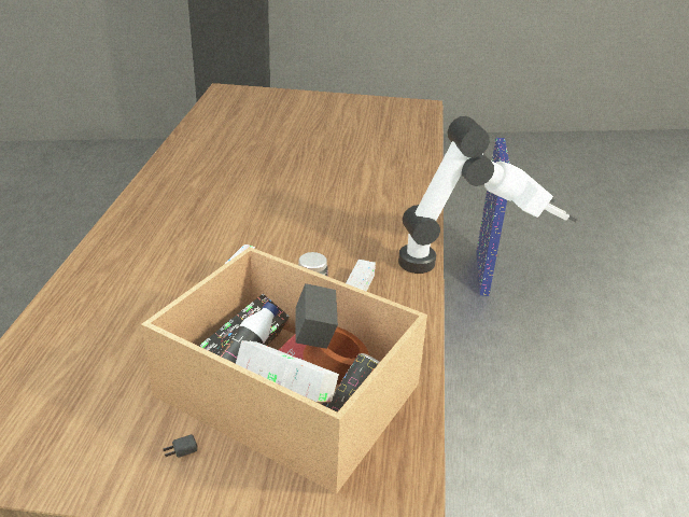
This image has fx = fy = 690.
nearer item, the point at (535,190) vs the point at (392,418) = The point at (392,418)
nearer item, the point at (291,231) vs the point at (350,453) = The point at (350,453)
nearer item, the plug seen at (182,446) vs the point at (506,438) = The plug seen at (182,446)
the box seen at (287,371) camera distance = 44.2 inches
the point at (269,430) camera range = 44.1 inches
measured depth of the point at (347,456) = 42.9 inches
